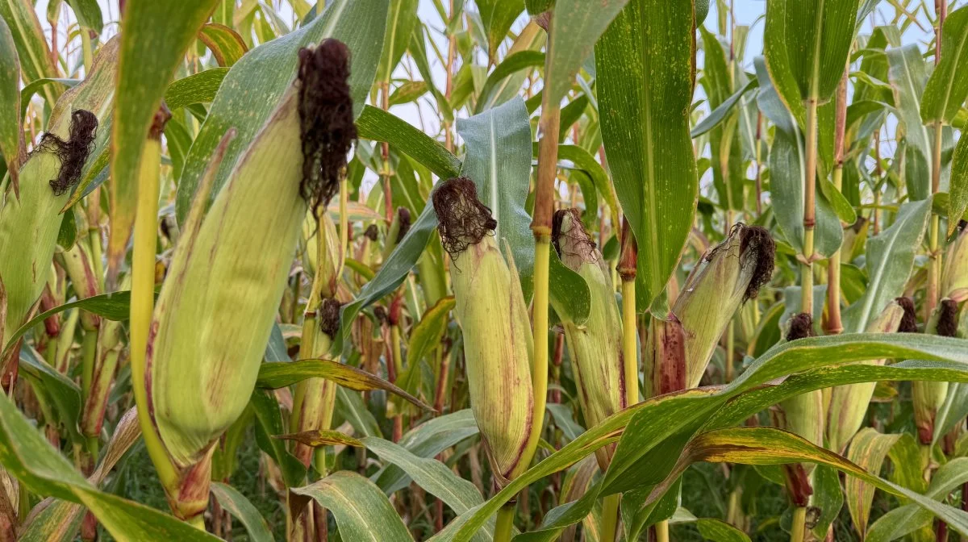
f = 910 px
- Quick one: the corn ear near 489,326 or the corn cob in husk near 242,272, which is farther out from the camera?
= corn ear
- Checking: how far is the corn ear near 489,326 from the corn cob in husk near 242,272? Answer in cm. Number only.
= 22.3
- how far the spot at pixel 518,404 from the spot at pixel 711,281
Answer in cm. Number only.
= 25.3
- Camera distance of the spot at pixel 518,404? Answer in cm. Number only.
= 69.3
- At what distance from the camera does the spot at pixel 210,405 appear? Answer in cm. Number only.
= 54.3
